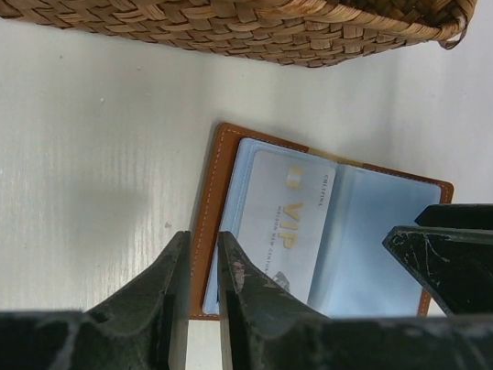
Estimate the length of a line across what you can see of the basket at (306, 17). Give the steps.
True size ≈ 18.6 cm
Edge pixels: (5, 18), (471, 18)
Size in the image = 471 - 5 = 466 px
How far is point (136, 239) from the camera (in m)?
0.19
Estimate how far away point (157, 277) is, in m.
0.10
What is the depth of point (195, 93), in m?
0.20
